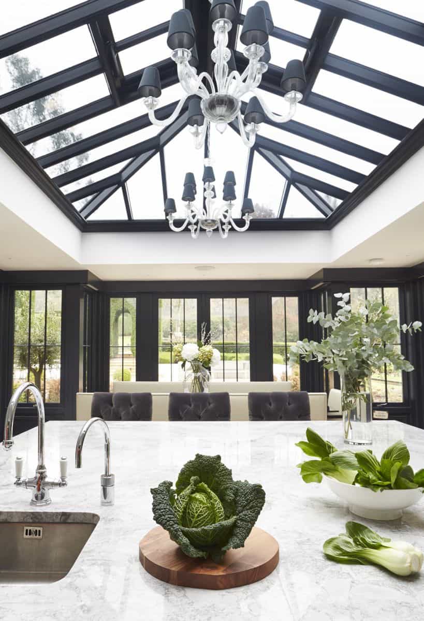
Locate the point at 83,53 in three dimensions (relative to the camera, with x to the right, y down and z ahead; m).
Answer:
(-0.90, -1.81, 3.03)

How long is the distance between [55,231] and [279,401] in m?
3.00

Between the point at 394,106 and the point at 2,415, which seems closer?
the point at 394,106

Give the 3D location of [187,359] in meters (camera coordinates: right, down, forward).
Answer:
(-0.21, 0.42, 3.72)

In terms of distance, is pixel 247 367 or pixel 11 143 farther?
pixel 247 367

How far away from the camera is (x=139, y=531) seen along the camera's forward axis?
3.63ft

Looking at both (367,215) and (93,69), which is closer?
(93,69)

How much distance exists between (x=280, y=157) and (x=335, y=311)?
226 cm

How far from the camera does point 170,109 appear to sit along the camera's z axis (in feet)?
14.0

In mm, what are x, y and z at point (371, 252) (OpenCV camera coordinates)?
(1846, -672, 4980)

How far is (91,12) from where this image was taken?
2637 mm

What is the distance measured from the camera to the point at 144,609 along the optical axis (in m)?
0.77

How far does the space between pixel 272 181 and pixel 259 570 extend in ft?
15.9

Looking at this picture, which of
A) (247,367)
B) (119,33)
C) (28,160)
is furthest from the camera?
(247,367)

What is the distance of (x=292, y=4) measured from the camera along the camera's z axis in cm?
282

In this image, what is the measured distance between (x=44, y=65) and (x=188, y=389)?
2.75m

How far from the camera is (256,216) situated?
556cm

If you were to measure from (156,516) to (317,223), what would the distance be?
204 inches

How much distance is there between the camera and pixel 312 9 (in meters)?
2.78

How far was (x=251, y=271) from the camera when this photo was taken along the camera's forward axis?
6.31 m

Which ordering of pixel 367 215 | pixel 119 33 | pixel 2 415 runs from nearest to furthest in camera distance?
pixel 119 33 < pixel 367 215 < pixel 2 415

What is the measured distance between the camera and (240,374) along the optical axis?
710cm

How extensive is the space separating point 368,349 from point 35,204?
324 cm
